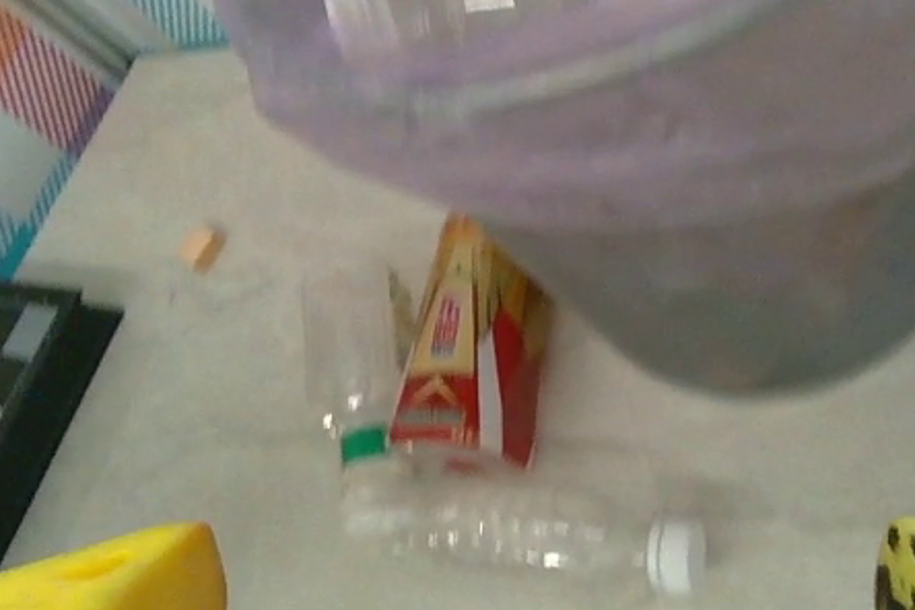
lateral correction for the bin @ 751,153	4.8 cm right
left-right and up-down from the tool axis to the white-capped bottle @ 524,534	0.8 cm left / 23.2 cm down
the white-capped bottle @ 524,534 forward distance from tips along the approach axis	23.6 cm
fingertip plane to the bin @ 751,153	11.2 cm
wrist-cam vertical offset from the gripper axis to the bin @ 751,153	1.1 cm up
